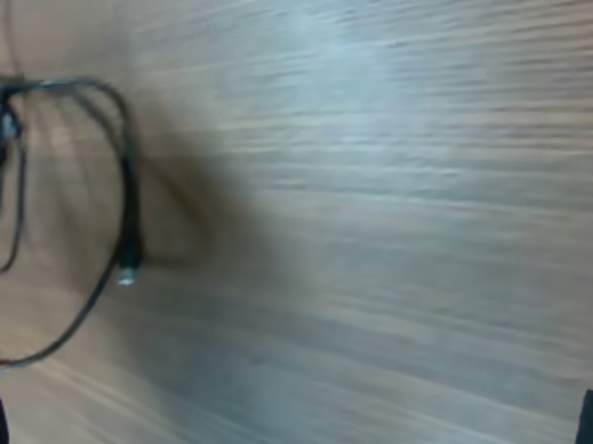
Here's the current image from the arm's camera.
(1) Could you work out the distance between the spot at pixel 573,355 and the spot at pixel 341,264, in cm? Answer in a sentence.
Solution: The real-world distance between the spot at pixel 573,355 and the spot at pixel 341,264 is approximately 8.7 centimeters.
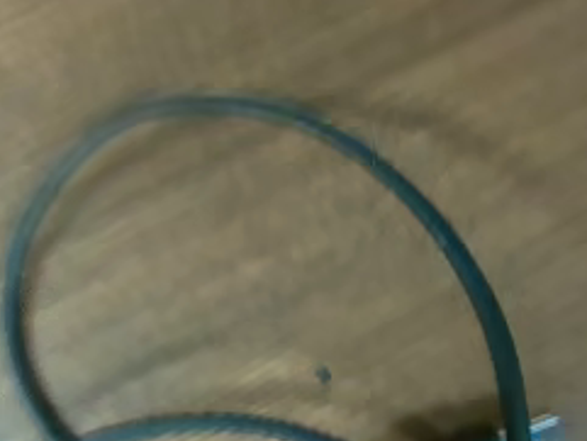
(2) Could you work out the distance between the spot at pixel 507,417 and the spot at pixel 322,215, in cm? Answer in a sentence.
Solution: The real-world distance between the spot at pixel 507,417 and the spot at pixel 322,215 is approximately 6.3 centimeters.
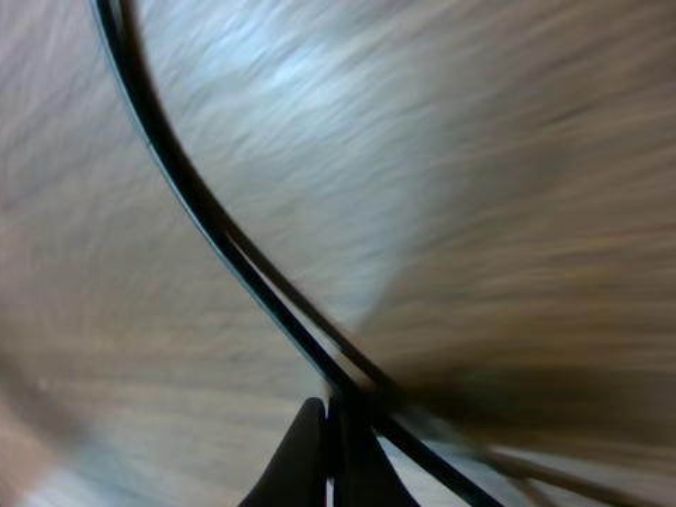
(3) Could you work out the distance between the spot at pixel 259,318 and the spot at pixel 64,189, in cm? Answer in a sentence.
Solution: The real-world distance between the spot at pixel 259,318 and the spot at pixel 64,189 is approximately 5.7 centimeters.
